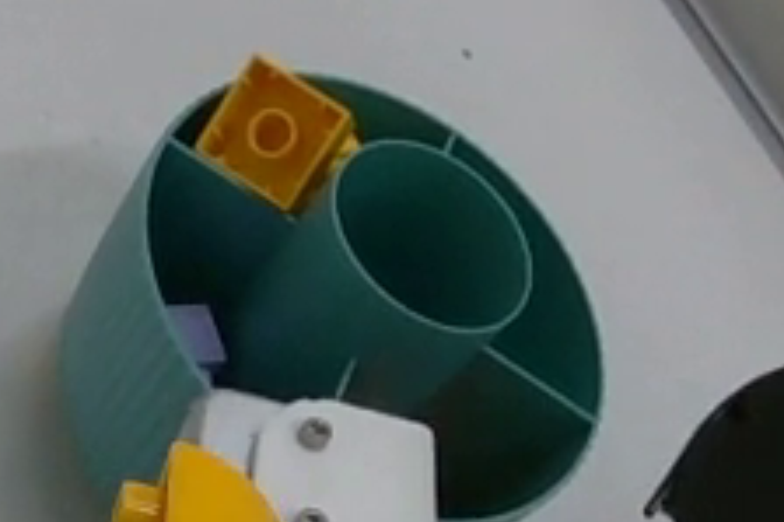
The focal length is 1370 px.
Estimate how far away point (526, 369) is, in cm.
42.3
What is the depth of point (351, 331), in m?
0.36
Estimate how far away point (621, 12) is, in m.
0.69
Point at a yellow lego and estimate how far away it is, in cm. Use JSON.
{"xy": [281, 138], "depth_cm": 38.0}
